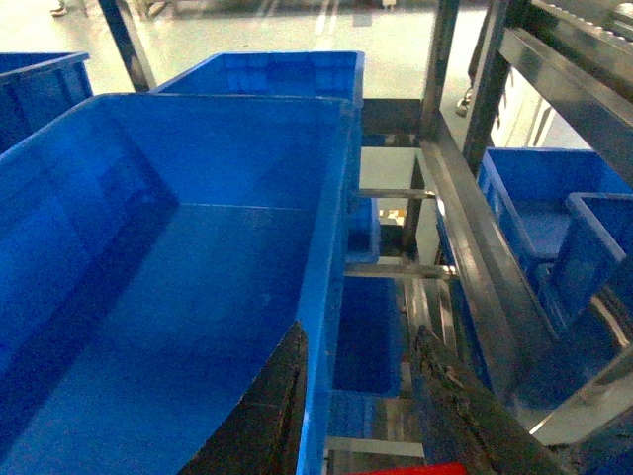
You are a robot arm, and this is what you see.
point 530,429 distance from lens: 33.1cm
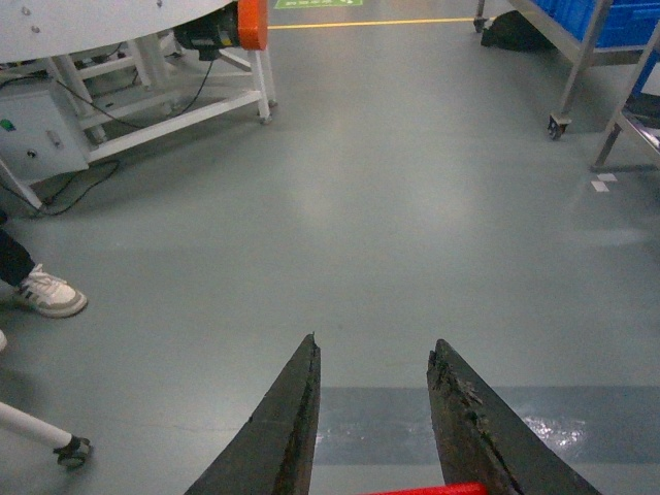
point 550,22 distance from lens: 191.0cm
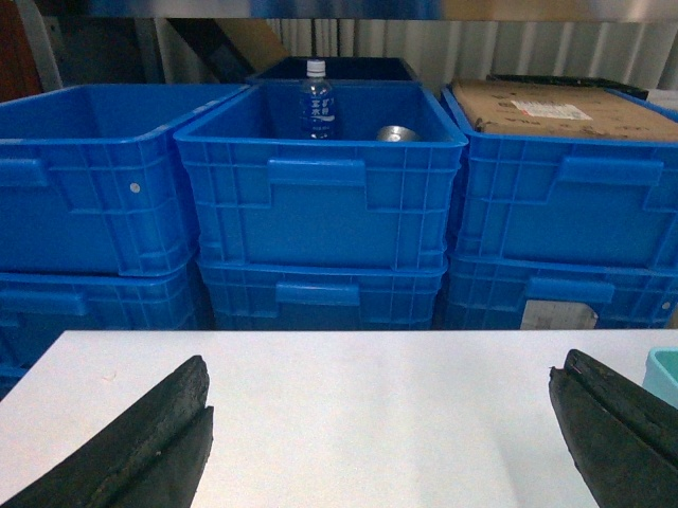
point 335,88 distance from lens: 79.0cm
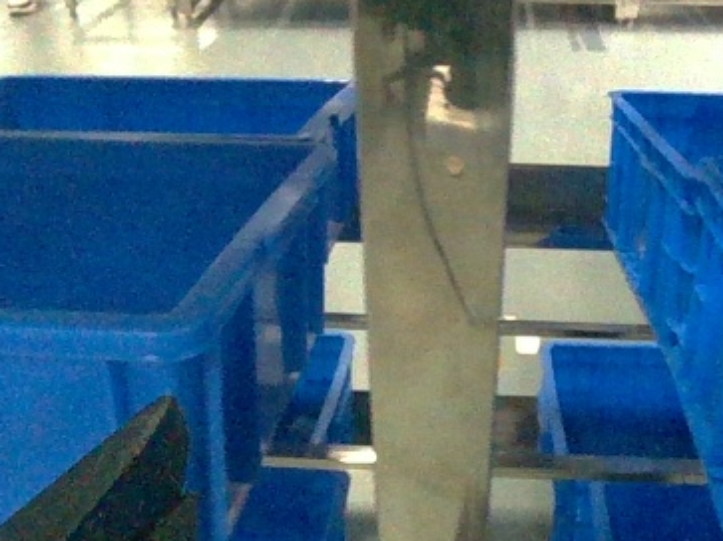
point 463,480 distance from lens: 25.9cm
